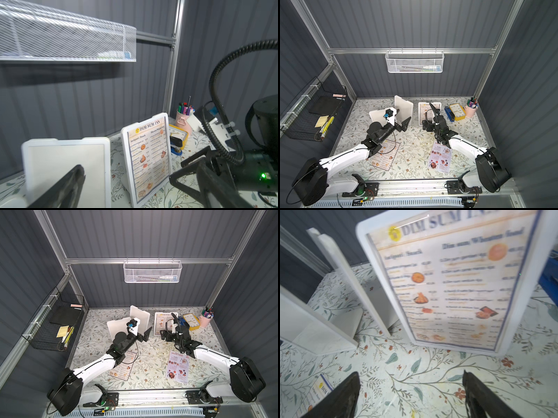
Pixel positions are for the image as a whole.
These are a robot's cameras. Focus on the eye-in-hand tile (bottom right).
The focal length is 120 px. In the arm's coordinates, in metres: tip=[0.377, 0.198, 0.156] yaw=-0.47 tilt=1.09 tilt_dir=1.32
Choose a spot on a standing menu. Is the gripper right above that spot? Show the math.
Standing menu: at (450, 285)
Going straight down, the gripper lands at: (444, 387)
Gap right in the picture ~ 0.043 m
Gap up in the picture ~ 0.092 m
Picture right, in the arm's axes = (cos(yaw), sin(yaw)) = (cos(-0.47), sin(-0.47)) = (0.892, -0.453)
Picture up, in the arm's axes = (-sin(yaw), cos(yaw)) = (0.453, 0.892)
Move = gap right * picture right + gap up * picture up = 0.043 * (0.892, -0.453) + 0.092 * (0.453, 0.892) = (0.080, 0.063) m
Goal = tip + move = (0.377, 0.198) + (0.080, 0.063) = (0.457, 0.261) m
Length of the move = sqrt(0.080**2 + 0.063**2) = 0.102 m
Lined up (within 0.02 m)? 0.102 >= 0.02, so no
